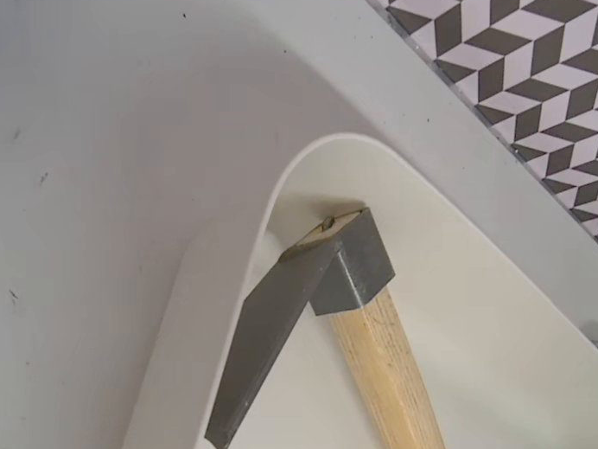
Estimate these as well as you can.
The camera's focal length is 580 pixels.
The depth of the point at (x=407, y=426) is 278 mm.
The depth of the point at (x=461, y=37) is 428 mm.
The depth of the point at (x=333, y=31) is 387 mm.
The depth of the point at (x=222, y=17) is 323 mm.
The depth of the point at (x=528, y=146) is 500 mm.
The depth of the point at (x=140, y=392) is 234 mm.
